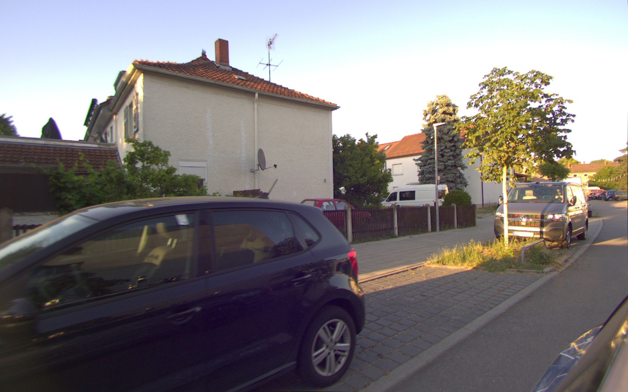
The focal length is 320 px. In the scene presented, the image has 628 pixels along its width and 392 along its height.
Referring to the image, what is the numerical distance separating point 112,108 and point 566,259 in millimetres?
17600

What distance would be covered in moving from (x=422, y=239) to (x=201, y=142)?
855 centimetres

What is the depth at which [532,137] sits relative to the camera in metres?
7.21

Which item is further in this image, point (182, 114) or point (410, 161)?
point (410, 161)

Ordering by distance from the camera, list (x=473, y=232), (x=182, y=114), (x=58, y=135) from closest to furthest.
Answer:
(x=182, y=114) < (x=473, y=232) < (x=58, y=135)

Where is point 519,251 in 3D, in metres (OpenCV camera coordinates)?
(5.07, 1.39, 7.87)

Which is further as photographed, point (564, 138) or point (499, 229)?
point (499, 229)

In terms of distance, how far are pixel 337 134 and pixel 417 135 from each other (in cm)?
2422

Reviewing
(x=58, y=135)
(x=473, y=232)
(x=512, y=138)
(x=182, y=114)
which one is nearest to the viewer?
(x=512, y=138)

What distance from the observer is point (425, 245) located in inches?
382

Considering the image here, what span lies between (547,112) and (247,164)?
9.81 metres

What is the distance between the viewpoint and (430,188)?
24188mm

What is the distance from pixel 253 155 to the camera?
13281mm

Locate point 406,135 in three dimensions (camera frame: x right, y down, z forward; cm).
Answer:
(1237, -704, 4168)

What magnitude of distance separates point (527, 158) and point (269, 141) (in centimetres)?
924

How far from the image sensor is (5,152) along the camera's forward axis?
12.3 meters

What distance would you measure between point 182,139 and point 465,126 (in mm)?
9095

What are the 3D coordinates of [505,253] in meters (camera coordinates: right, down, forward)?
(4.57, 1.38, 7.58)

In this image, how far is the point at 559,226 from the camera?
9.07m

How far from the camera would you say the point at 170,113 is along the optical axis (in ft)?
37.3

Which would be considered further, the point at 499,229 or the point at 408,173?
the point at 408,173

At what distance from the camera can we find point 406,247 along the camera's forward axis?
924 cm

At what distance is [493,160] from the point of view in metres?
7.79
